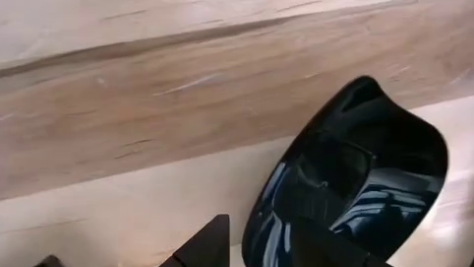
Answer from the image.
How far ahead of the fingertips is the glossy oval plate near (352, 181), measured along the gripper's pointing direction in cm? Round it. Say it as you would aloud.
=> three centimetres
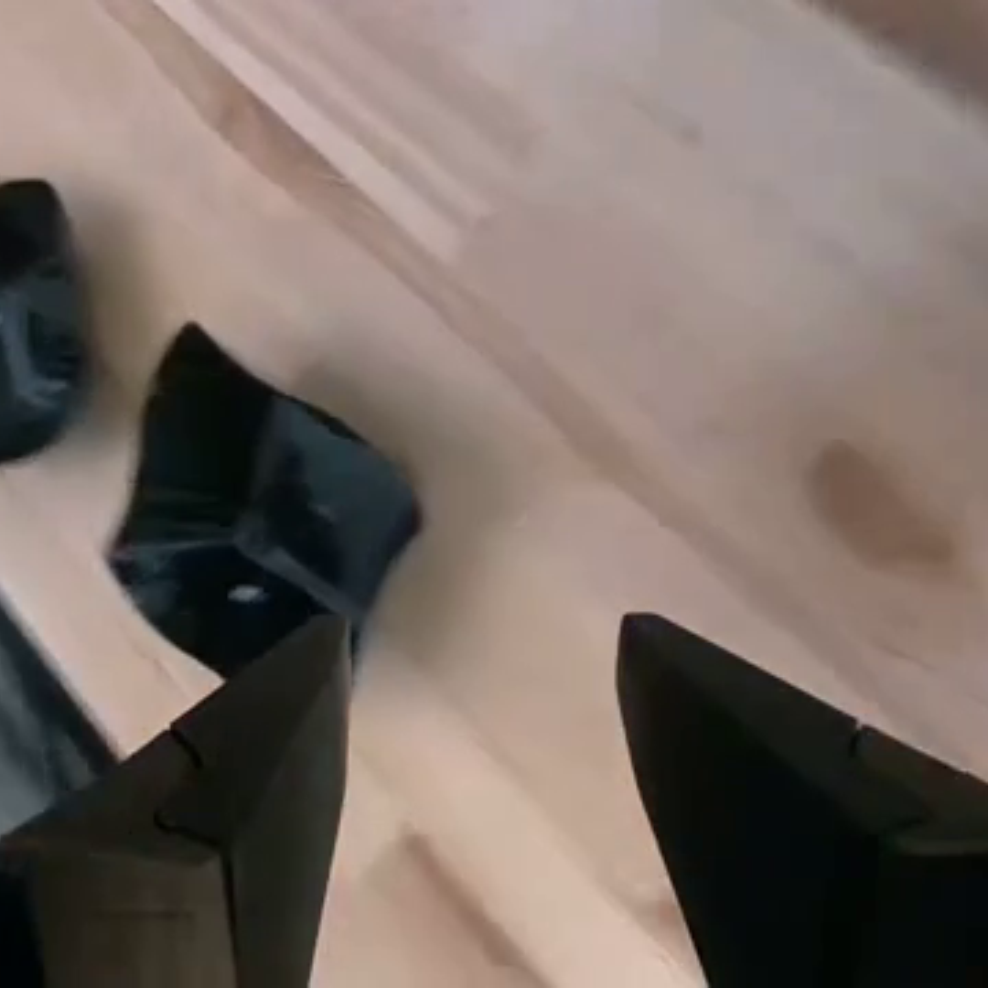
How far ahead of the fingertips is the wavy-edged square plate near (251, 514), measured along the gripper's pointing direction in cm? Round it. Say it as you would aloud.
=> twelve centimetres
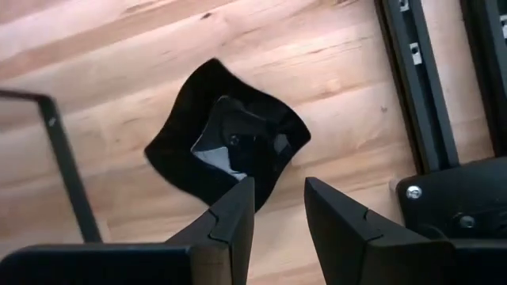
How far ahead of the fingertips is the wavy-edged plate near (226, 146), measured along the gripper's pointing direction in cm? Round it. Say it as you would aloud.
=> ten centimetres
